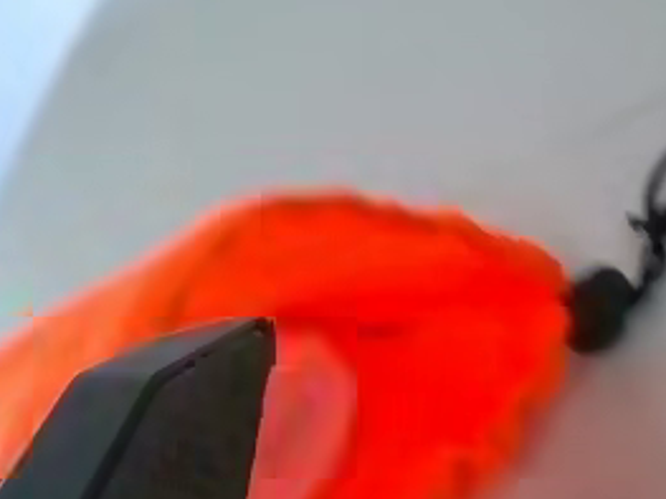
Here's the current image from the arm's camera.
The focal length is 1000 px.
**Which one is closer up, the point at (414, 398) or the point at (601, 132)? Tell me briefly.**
The closer one is the point at (414, 398).

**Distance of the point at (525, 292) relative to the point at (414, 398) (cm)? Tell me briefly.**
~3.3 cm

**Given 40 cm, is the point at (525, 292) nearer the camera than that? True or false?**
True.

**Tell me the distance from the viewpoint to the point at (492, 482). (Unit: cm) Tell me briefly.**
Estimated at 19.9 cm.

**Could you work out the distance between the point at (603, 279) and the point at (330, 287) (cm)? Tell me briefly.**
It's about 5.8 cm.

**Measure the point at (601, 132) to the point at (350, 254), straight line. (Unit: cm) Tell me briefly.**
Close to 9.1 cm.

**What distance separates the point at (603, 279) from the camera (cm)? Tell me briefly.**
The point at (603, 279) sits about 20.9 cm away.

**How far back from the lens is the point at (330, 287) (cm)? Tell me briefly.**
Roughly 21.2 cm.

